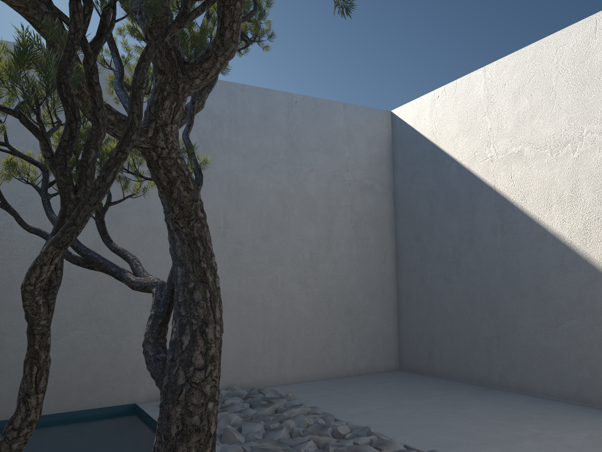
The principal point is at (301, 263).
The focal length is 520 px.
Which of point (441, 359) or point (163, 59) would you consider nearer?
point (163, 59)

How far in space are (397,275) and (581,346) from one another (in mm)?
2078

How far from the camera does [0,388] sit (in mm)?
3700

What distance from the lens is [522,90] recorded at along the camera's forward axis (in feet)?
13.6

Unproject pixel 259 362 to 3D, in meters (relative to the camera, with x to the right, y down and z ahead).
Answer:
(-0.37, 0.89, 4.69)

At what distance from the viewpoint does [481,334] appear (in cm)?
452

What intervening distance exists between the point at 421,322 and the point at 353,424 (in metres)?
2.15

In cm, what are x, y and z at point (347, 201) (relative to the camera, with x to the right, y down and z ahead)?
(47, -63, 525)

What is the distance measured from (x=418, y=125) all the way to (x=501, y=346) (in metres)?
2.30

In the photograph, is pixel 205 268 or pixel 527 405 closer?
pixel 205 268

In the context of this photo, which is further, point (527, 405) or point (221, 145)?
point (221, 145)

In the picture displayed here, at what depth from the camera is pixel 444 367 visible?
193 inches

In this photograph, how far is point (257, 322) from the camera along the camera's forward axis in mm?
4696

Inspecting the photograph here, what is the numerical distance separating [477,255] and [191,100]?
3427 mm

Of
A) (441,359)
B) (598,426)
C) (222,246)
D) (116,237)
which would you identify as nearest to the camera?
(598,426)

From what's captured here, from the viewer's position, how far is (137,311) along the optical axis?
13.7ft

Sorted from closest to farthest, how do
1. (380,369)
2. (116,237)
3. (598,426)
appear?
(598,426), (116,237), (380,369)

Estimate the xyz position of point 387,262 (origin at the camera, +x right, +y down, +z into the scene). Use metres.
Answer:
(0.91, -0.01, 5.46)

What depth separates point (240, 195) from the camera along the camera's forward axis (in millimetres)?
4678

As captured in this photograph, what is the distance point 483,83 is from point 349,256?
6.50 ft

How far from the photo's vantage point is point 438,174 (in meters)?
4.97

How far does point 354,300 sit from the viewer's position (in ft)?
17.2

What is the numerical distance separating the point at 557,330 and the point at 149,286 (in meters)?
3.35
